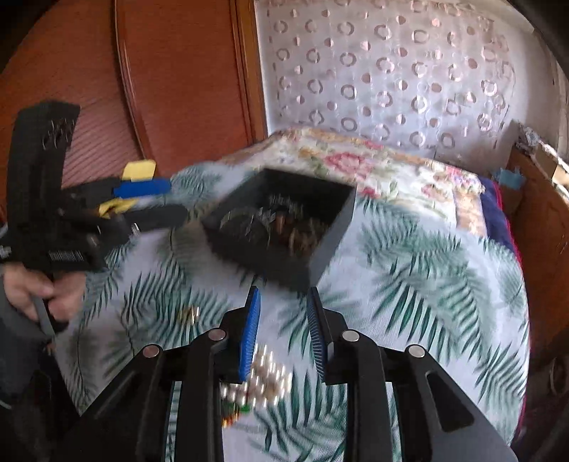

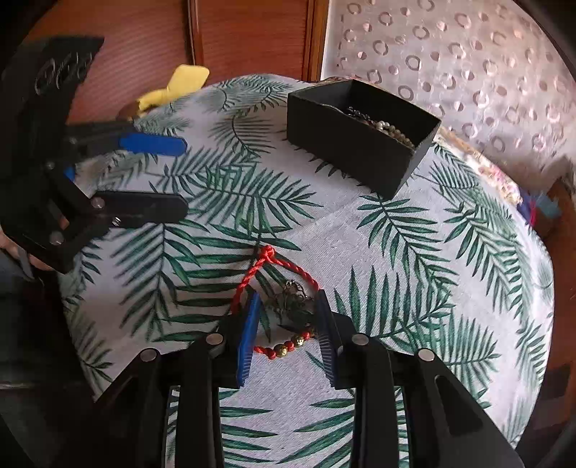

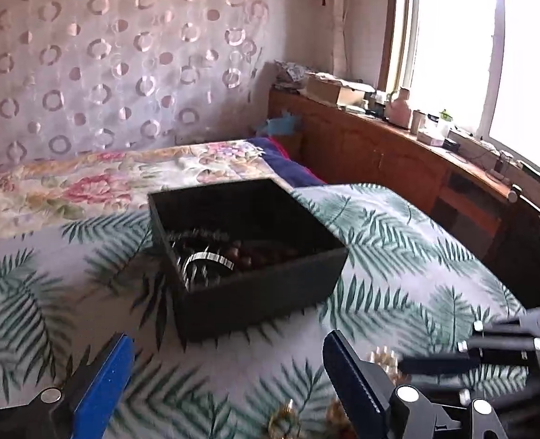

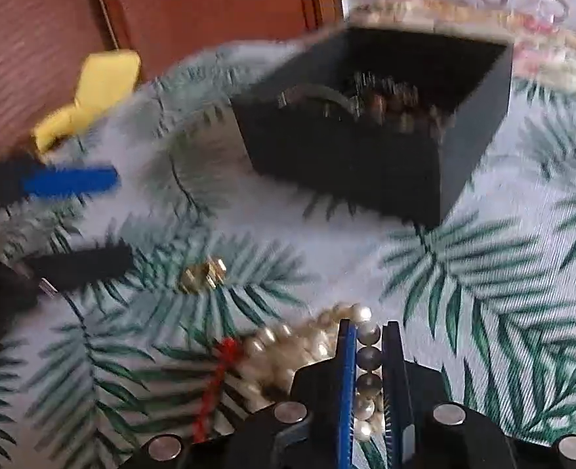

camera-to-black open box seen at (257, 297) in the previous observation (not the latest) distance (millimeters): 188
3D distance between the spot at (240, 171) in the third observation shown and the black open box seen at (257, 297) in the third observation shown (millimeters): 1044
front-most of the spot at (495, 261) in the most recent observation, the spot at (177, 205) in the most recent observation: spot at (495, 261) in the most recent observation
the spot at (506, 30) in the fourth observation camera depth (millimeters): 1015
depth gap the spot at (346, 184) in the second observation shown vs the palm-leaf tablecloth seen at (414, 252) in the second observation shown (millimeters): 37
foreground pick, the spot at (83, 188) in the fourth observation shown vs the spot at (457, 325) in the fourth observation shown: spot at (457, 325) in the fourth observation shown
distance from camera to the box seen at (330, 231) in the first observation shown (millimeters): 189
